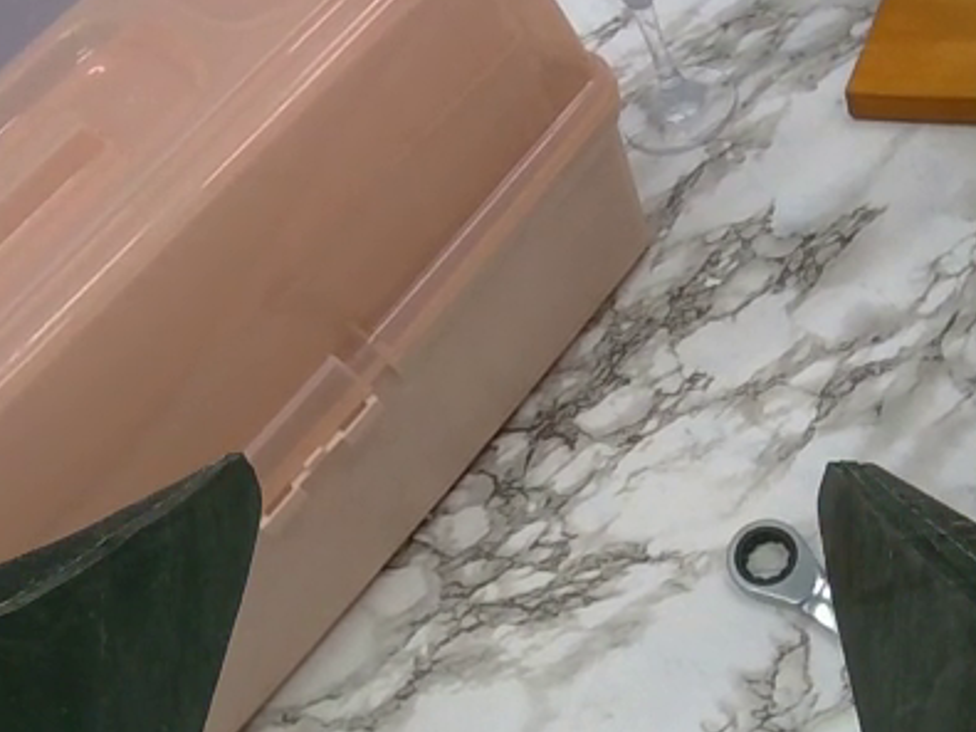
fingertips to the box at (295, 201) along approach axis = 19 centimetres.
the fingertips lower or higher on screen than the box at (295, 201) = Lower.
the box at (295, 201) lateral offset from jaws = Left 10 centimetres.
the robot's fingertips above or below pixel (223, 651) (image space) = Above.
